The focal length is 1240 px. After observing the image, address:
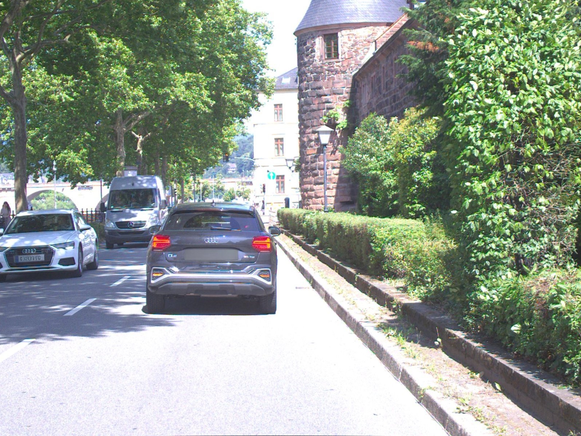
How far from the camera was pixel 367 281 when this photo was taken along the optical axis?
19.8m

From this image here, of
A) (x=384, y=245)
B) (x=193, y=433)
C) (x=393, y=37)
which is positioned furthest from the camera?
(x=393, y=37)

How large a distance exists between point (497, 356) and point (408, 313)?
495cm

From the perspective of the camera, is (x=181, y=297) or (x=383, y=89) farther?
(x=383, y=89)

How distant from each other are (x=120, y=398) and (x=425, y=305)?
5262 millimetres

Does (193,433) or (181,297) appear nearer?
(193,433)

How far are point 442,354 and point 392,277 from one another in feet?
26.0

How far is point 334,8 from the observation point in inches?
2931

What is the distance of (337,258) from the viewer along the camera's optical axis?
27.1 m

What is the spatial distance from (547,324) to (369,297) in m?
9.20

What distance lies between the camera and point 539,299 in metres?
8.65

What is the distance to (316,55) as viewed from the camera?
248 feet

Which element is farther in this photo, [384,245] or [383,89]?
[383,89]

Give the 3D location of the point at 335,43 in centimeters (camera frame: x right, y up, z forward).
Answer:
(269, 1036, 7431)

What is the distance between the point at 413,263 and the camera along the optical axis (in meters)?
17.9

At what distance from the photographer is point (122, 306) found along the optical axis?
17.8 m

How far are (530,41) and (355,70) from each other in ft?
208

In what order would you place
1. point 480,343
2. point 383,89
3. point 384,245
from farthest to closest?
1. point 383,89
2. point 384,245
3. point 480,343

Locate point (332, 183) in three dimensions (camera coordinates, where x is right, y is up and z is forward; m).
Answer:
(2.50, 2.06, 74.71)

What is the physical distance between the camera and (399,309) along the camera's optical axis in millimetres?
15332

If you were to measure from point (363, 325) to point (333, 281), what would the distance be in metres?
6.67

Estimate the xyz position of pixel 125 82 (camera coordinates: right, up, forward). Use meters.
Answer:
(-9.12, 7.44, 68.52)

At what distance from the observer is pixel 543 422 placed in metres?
7.73
